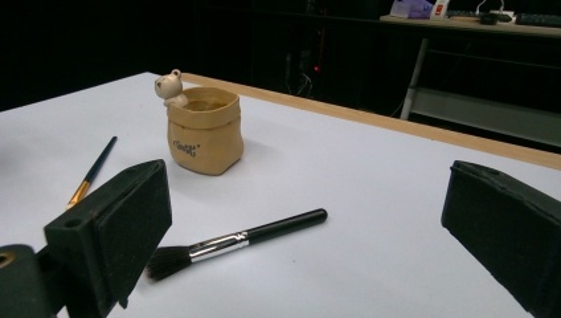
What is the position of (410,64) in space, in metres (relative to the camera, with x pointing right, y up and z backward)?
(0.710, 0.513, -1.555)

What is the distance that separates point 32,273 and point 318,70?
2110 mm

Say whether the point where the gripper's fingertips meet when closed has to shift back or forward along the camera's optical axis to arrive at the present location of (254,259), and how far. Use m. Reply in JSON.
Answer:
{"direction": "forward", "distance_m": 0.111}

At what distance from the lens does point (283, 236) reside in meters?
0.24

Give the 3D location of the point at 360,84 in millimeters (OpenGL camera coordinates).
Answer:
(471, 438, -1685)

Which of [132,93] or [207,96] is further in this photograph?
[132,93]

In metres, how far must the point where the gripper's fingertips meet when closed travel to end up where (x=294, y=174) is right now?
0.21

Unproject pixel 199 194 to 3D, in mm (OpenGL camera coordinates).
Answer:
(-81, -35, -289)

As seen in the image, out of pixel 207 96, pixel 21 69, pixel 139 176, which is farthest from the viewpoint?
pixel 21 69

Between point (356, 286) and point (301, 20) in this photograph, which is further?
point (301, 20)

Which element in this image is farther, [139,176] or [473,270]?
[473,270]

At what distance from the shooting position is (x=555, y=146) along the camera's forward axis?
1.29 meters

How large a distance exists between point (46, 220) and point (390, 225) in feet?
1.01

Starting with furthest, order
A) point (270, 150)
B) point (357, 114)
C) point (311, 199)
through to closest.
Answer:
point (357, 114)
point (270, 150)
point (311, 199)

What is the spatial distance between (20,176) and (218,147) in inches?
8.71

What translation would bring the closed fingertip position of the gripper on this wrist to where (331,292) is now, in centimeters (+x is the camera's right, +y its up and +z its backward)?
(2.7, -8.6, -8.7)

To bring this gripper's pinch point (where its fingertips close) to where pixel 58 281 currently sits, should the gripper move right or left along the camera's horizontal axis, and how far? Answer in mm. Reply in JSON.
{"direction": "left", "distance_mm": 52}

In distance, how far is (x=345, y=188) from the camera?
29.9 cm

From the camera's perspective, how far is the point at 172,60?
1.24m

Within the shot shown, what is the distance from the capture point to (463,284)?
204 millimetres

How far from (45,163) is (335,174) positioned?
0.34 meters

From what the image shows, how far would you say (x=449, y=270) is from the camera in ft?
0.70

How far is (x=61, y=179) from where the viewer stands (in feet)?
1.01

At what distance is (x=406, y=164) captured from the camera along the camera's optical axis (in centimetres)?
33.6

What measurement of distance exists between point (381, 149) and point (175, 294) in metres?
0.28

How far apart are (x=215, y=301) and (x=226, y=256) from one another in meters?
0.04

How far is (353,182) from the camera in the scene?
308 millimetres
